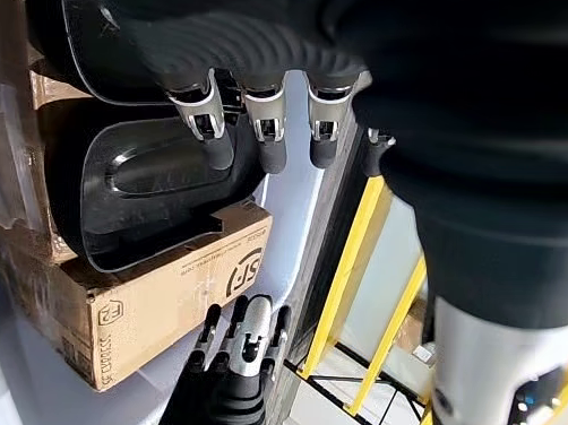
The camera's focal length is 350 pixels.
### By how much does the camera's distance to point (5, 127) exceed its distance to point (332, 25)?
0.232 m

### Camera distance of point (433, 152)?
0.058 m

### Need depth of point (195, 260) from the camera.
0.410 m

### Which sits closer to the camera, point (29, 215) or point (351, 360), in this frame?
Point (29, 215)

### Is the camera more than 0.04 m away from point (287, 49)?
Yes

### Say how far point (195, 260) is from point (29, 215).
0.160 m

